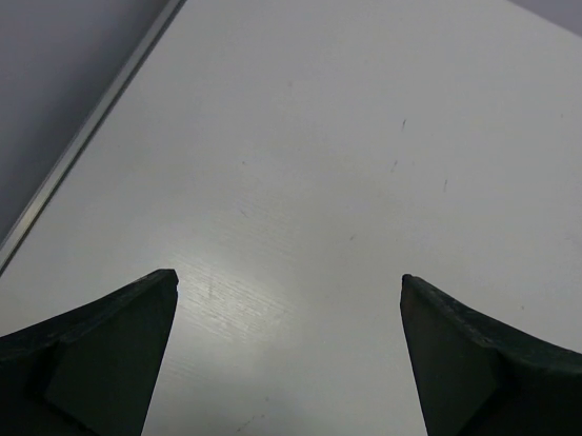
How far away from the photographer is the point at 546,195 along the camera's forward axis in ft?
1.624

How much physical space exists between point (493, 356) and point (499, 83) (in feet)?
1.830

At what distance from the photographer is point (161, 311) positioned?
0.135 metres

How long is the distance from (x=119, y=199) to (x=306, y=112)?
0.226 metres

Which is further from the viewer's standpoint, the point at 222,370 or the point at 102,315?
the point at 222,370

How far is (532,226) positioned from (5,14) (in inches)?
22.27

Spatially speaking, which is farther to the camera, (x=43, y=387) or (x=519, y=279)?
(x=519, y=279)

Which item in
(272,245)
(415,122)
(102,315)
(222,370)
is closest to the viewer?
(102,315)

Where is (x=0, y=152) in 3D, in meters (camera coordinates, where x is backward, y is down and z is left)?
(-0.408, -0.064, 0.282)

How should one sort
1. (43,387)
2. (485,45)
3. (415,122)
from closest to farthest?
(43,387), (415,122), (485,45)

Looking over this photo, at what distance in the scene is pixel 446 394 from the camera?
9.8cm

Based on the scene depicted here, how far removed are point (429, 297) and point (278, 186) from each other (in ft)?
1.122

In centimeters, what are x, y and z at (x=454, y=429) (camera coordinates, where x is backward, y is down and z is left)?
(-9.3, 4.9, -3.8)

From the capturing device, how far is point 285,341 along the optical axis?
398 mm

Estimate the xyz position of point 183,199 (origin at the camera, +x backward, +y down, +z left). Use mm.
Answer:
(-429, -19, 110)

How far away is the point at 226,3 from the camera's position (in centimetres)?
51.5

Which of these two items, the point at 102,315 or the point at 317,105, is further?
the point at 317,105

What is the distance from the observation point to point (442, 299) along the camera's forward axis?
11.2cm

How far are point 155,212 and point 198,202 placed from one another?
44 mm

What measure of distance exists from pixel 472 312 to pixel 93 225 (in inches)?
15.28

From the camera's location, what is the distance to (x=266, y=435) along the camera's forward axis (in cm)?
36.9

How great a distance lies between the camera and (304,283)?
41.8 centimetres

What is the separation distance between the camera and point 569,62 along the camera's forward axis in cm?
57.0
